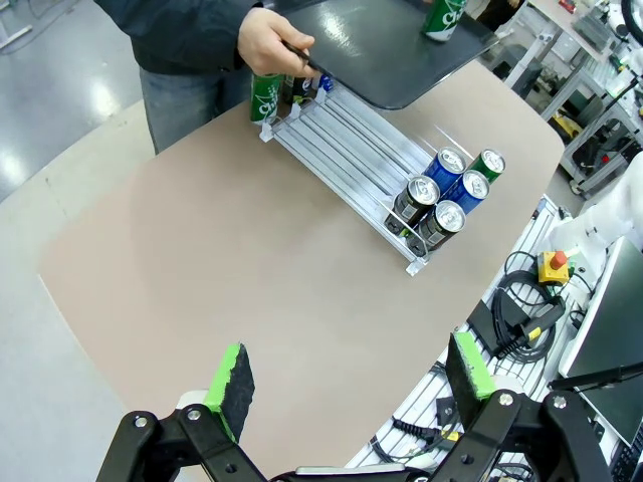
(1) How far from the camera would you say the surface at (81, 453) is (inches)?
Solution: Looks like 41.2 in.
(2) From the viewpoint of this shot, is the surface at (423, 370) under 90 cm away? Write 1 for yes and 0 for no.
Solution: 1
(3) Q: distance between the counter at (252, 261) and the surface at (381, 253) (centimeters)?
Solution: About 21.6 cm, straight-line.
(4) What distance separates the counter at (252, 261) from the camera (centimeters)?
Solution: Roughly 56.6 cm.
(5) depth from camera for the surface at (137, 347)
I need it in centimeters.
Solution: The surface at (137, 347) sits about 48.0 cm away.
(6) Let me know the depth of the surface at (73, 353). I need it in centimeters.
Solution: The camera is 119.2 cm from the surface at (73, 353).
